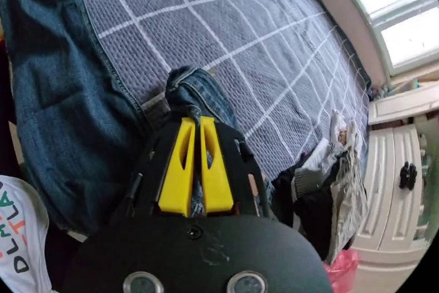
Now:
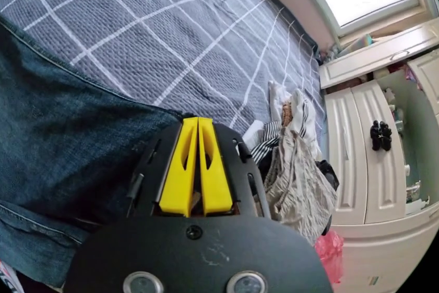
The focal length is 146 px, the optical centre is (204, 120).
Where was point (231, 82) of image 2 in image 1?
[311, 104]
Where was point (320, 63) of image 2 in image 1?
[371, 100]
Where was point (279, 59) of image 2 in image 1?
[340, 91]
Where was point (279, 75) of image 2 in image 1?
[339, 106]
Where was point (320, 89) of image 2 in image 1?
[367, 124]
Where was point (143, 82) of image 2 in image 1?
[264, 91]
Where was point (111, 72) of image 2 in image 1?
[246, 77]
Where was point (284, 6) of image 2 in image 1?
[347, 37]
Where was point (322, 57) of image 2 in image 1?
[373, 94]
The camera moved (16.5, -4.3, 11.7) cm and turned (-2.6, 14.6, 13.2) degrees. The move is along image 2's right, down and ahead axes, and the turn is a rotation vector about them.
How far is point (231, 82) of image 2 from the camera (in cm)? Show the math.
In image 1: (311, 104)
Lens distortion: too large to triangulate
Depth by eye ≈ 42.0 cm
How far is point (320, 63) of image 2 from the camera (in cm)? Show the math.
In image 1: (371, 100)
Lens distortion: too large to triangulate
Depth by eye ≈ 118.4 cm
